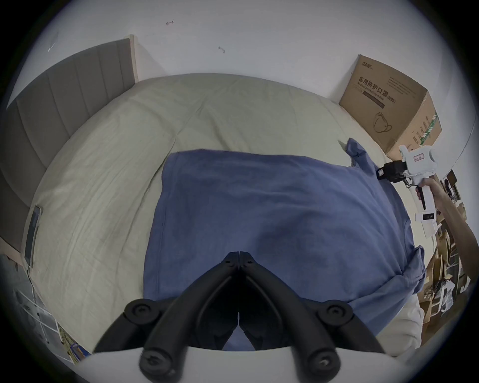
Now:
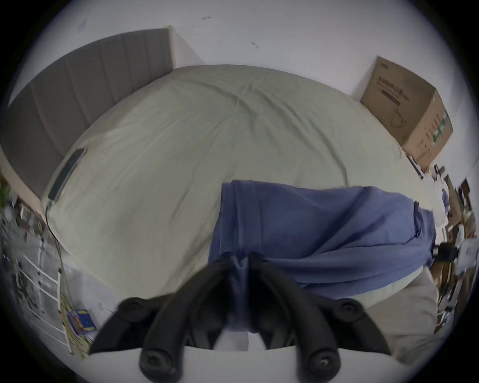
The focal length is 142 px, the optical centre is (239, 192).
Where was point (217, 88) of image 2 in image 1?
[159, 116]
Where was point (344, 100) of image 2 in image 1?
[321, 106]
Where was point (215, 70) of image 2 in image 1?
[171, 84]
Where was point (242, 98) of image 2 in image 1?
[182, 130]
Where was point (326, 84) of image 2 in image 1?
[301, 87]
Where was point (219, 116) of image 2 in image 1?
[145, 172]
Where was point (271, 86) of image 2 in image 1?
[228, 102]
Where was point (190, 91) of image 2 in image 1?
[130, 123]
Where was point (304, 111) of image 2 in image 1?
[265, 137]
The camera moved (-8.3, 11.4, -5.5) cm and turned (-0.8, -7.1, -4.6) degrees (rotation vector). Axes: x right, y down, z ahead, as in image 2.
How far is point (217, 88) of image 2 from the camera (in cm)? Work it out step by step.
Match in image 1: (159, 116)
Lens distortion: too large to triangulate
Depth ≈ 37.2 cm
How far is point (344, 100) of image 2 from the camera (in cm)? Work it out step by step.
Match in image 1: (321, 106)
Lens distortion: too large to triangulate
Depth ≈ 54.9 cm
